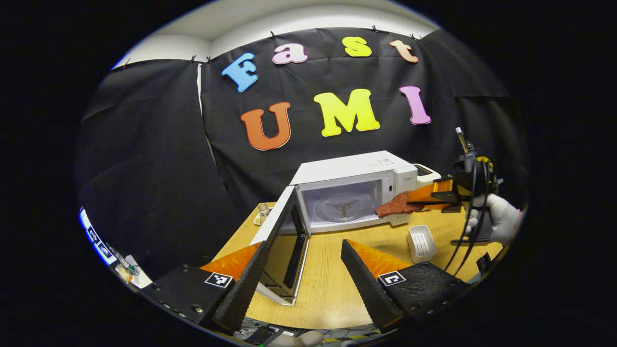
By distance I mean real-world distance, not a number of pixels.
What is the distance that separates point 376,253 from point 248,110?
0.928 m

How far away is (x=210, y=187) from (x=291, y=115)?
669 millimetres

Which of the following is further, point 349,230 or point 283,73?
point 283,73

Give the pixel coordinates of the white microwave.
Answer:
(354,185)

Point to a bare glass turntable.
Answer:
(343, 207)

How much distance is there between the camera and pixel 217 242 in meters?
0.778

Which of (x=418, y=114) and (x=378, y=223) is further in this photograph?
(x=418, y=114)

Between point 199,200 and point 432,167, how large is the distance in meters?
1.470

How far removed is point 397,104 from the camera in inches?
27.28

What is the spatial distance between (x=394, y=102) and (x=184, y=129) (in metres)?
1.220

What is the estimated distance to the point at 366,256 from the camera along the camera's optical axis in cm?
10.4

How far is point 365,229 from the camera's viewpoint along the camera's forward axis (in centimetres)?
47.6

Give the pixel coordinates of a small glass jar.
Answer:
(262, 210)

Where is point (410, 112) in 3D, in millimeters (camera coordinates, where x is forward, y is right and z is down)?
(685, 618, -429)

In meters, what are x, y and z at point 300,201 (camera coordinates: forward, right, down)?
(0.451, -0.020, 0.086)

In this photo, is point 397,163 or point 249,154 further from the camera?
point 249,154

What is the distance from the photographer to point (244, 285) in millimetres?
70

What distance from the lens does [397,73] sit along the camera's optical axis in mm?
620

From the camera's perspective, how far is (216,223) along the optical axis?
2.610 feet

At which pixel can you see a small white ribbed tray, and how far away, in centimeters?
(421, 243), 32.1 centimeters

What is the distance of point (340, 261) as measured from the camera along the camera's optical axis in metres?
0.365
